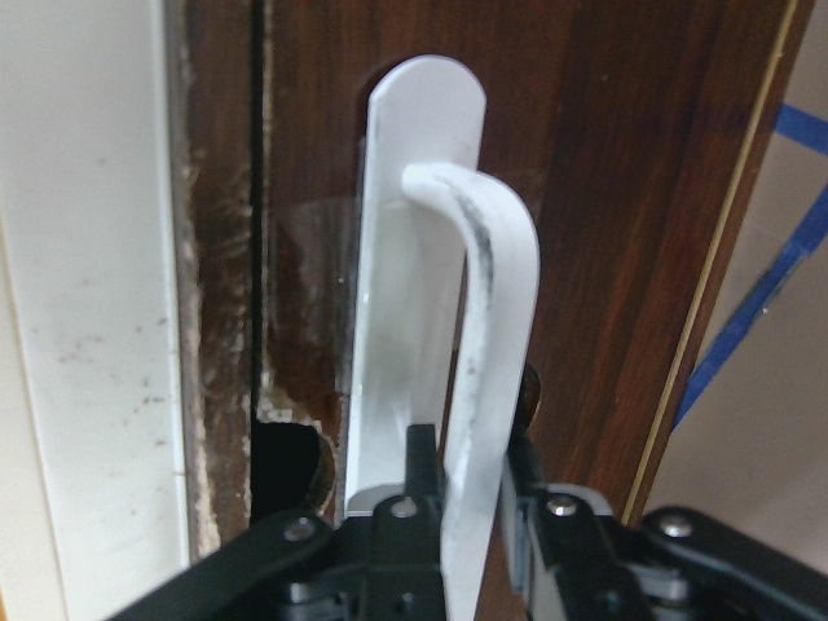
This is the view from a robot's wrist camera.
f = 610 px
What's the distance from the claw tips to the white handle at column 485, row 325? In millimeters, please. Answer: The white handle at column 485, row 325 is 56mm away.
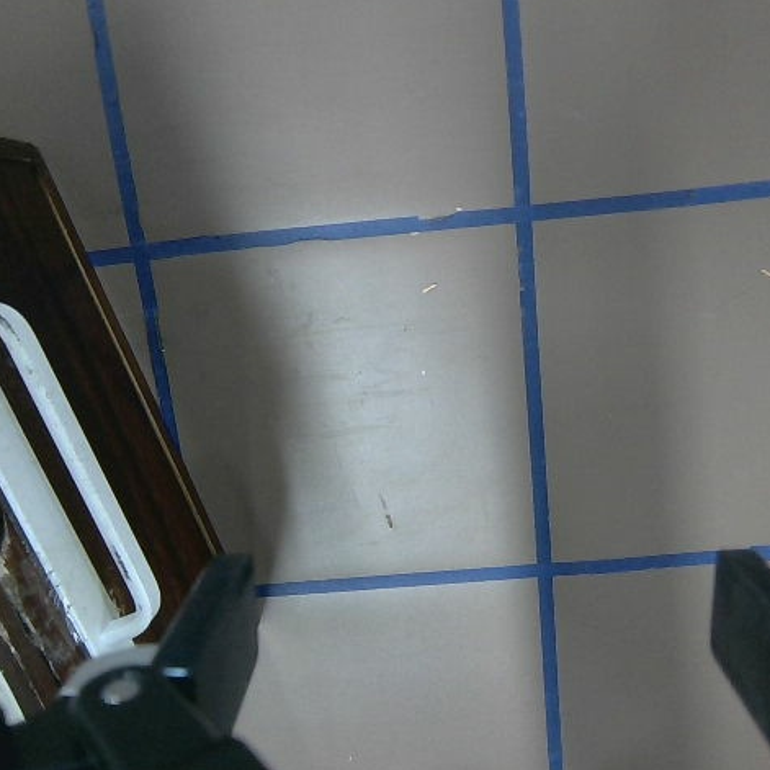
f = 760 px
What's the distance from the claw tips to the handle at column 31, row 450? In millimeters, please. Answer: The handle at column 31, row 450 is 273mm away.
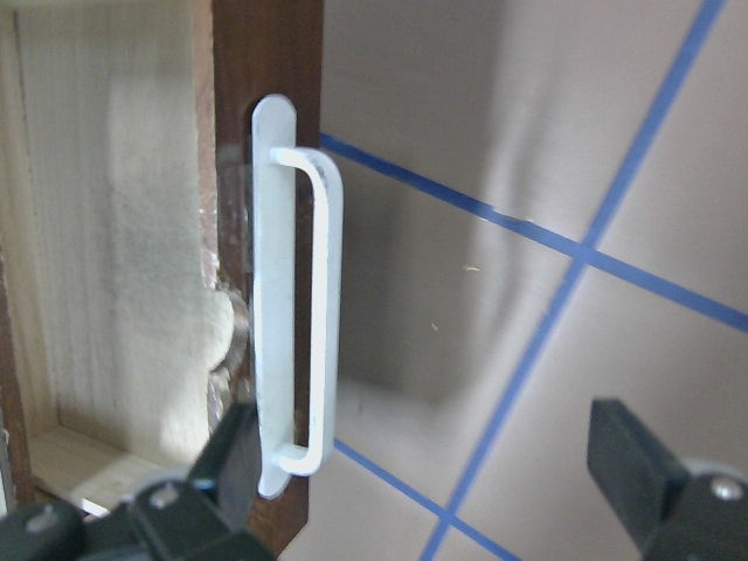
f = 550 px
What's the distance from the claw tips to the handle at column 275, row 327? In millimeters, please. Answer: The handle at column 275, row 327 is 92mm away.
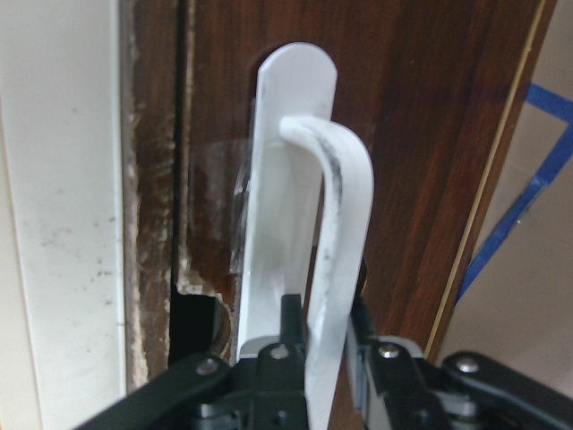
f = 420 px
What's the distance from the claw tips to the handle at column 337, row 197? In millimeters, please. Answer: The handle at column 337, row 197 is 60mm away.
